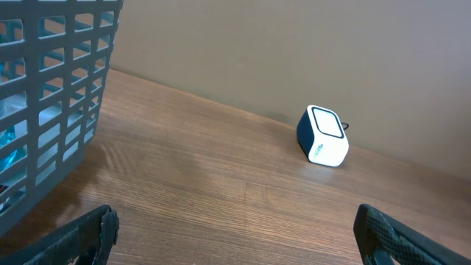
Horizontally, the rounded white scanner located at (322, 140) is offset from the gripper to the right.
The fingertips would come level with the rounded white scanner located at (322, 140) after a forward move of 370 mm.
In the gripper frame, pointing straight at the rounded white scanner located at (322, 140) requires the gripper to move down.
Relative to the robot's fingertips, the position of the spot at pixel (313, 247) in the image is lower.
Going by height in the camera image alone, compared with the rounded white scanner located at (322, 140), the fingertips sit lower.
